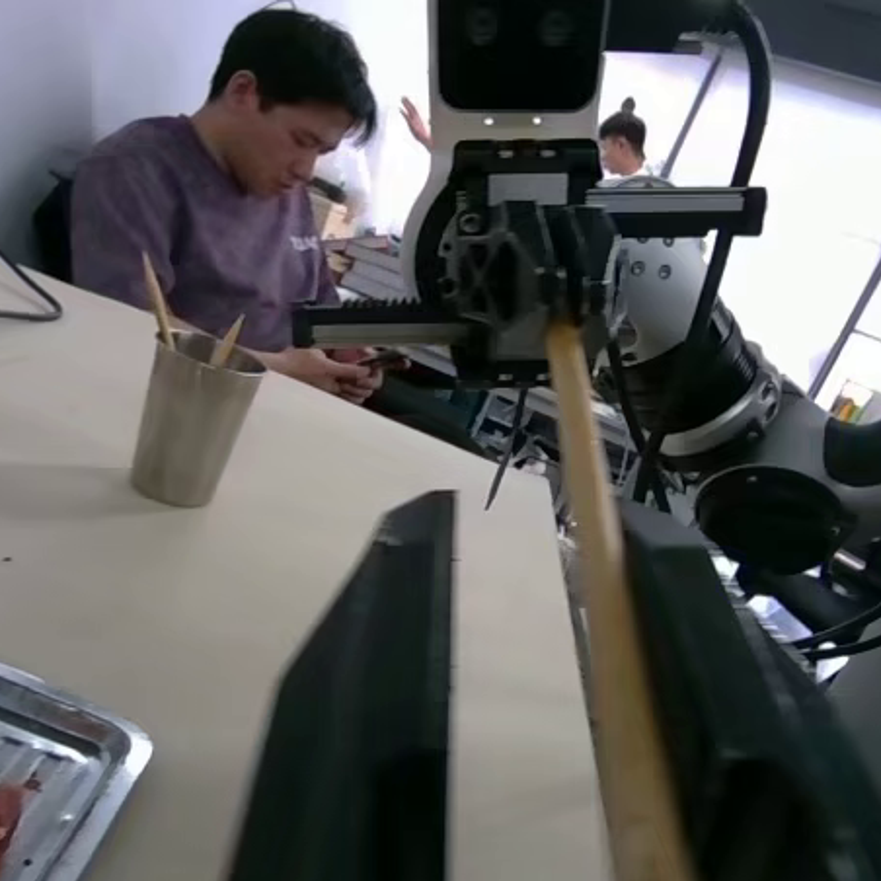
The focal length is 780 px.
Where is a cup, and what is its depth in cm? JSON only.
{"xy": [199, 416], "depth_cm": 41.6}
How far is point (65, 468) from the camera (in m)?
0.423
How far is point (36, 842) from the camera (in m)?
0.207
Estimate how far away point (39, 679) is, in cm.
25.2
